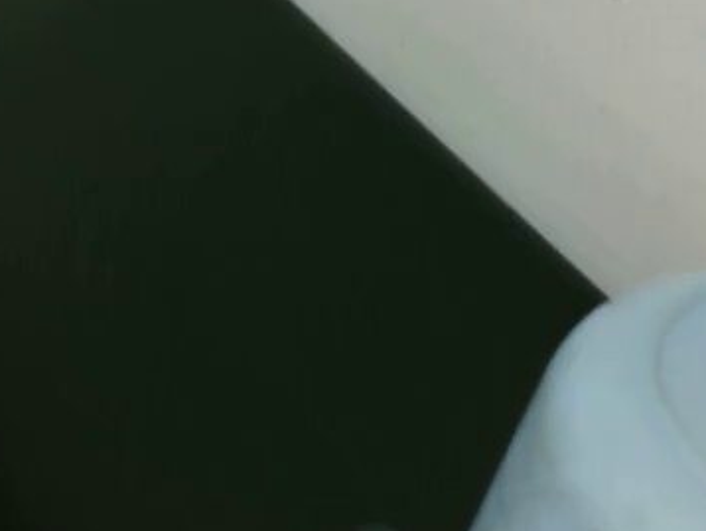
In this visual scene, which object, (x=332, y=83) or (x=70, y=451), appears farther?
(x=332, y=83)

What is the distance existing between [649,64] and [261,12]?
17.1 cm

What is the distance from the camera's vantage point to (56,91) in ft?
1.432

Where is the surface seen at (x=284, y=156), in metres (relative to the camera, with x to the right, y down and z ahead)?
(-0.025, -0.040, 0.439)

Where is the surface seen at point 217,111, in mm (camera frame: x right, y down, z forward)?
(-51, -58, 446)

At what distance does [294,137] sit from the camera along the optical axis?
44.6cm

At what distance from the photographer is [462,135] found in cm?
46.4

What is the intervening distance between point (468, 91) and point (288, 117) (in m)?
0.068

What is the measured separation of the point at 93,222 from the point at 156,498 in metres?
0.106

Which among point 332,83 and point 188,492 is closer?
point 188,492

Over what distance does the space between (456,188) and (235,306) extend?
107 mm

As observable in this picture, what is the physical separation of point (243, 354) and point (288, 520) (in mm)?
59

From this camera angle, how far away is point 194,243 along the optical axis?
1.318ft

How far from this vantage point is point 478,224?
1.443 ft

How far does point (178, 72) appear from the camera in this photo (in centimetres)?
45.5

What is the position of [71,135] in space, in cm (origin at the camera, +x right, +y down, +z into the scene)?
(-10.1, -4.7, 42.3)

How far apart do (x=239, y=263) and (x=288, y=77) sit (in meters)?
0.099

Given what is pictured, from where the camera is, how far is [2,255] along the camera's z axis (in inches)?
14.97

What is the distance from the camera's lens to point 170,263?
0.394 metres

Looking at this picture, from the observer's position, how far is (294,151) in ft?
1.448

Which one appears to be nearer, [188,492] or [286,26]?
[188,492]
